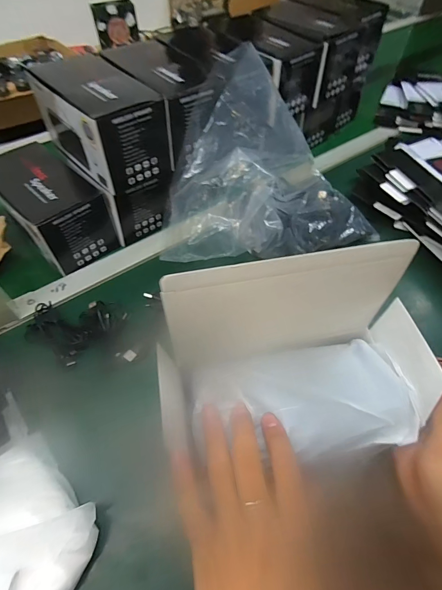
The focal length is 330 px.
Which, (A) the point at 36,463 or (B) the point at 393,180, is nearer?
(A) the point at 36,463

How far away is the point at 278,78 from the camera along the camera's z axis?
0.550 m

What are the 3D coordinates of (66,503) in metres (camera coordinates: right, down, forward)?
(-0.149, 0.201, 0.306)

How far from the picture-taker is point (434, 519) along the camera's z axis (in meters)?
0.263

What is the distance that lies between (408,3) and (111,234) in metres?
1.728

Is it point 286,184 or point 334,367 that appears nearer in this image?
point 334,367

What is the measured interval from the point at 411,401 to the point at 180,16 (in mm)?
1402

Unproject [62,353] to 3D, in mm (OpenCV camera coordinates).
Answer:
(-197, 74, 403)

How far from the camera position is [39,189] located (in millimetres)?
474

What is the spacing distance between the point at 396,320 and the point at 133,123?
0.384 meters

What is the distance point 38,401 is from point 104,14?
46.12 inches

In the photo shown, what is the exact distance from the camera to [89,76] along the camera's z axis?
17.97 inches

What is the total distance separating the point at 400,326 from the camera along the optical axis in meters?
0.282

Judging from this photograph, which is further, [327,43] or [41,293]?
[327,43]

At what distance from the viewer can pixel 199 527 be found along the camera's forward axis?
0.211 meters

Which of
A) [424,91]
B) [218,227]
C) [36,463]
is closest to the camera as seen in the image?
[36,463]

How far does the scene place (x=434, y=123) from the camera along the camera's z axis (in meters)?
0.760

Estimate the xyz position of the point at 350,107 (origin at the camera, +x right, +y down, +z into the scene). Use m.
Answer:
(0.302, -0.438, 0.782)

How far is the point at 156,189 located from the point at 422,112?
676 millimetres

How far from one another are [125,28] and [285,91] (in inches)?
30.53

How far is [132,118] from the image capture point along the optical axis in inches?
16.56

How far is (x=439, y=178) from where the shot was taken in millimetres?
553

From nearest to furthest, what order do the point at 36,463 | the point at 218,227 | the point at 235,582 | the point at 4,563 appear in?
the point at 235,582 < the point at 4,563 < the point at 36,463 < the point at 218,227
